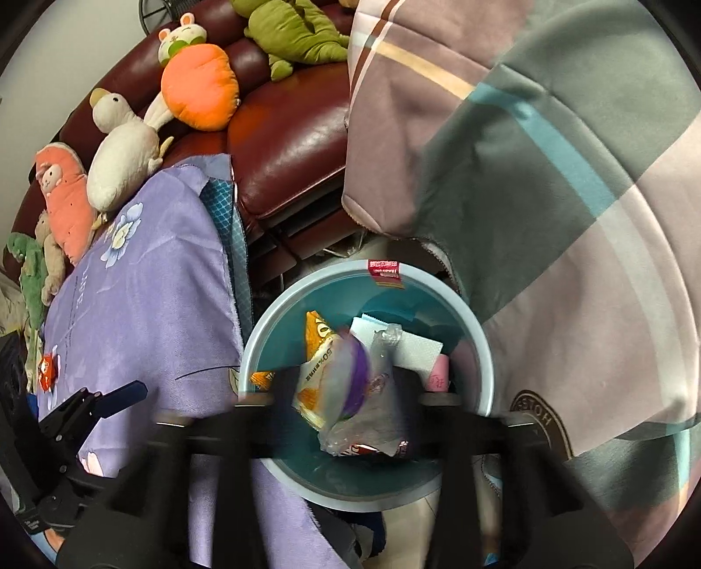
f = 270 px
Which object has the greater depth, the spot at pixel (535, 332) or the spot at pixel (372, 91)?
The more distant is the spot at pixel (372, 91).
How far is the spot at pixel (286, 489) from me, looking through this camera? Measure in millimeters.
About 195 millimetres.
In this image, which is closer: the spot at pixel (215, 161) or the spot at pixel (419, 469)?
Going with the spot at pixel (419, 469).
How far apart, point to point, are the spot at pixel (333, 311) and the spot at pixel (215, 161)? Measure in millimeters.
About 388 millimetres apart.
